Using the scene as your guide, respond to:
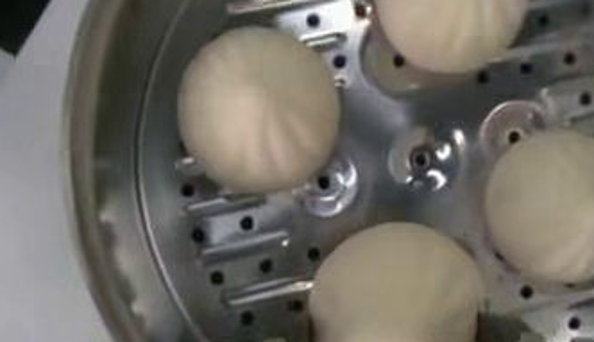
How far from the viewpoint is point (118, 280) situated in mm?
235

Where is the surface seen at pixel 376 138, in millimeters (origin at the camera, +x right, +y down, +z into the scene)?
(41, -16, 296)

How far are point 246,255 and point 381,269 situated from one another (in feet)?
0.29

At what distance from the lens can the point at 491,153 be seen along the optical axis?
0.29m

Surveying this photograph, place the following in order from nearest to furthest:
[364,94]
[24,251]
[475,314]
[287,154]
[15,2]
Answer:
1. [475,314]
2. [287,154]
3. [364,94]
4. [24,251]
5. [15,2]

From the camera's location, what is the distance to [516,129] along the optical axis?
28.9cm

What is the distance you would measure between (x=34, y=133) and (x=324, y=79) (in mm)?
278

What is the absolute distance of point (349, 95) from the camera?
0.30 meters

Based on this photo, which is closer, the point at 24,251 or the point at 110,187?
the point at 110,187

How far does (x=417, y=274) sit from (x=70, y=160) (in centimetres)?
13.9

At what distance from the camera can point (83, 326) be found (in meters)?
0.45

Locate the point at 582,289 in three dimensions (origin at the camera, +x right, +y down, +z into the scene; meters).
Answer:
(0.144, 0.060, 0.279)

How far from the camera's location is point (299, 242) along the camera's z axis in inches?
11.71

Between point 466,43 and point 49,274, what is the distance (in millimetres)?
347

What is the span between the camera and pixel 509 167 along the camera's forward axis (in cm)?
27.4

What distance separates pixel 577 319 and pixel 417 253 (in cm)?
11.1

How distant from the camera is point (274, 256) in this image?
0.30 m

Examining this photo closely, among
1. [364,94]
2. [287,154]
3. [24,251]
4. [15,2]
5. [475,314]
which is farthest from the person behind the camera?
[15,2]

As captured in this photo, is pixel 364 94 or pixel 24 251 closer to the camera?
pixel 364 94

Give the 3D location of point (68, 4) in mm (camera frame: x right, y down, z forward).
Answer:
(-164, -121, 466)

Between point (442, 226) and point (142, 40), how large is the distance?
0.541 ft

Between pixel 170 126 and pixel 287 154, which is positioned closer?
pixel 287 154

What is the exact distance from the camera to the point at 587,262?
0.805 feet
